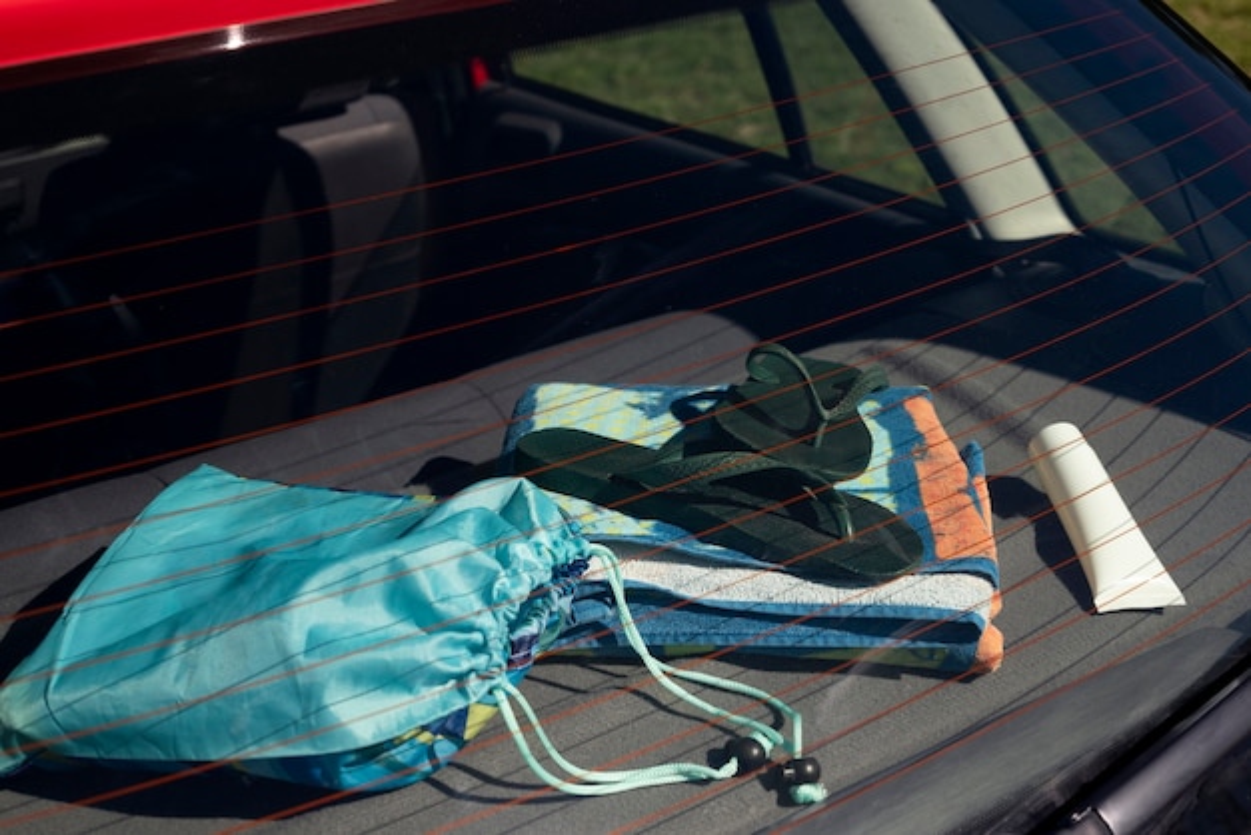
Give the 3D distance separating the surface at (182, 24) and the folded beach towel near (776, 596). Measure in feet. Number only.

1.7

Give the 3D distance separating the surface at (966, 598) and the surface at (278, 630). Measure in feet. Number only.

1.4

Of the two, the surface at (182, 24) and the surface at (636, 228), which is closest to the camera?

surface at (182, 24)

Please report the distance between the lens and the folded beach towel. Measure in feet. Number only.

4.6

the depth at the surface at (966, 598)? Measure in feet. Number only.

4.7

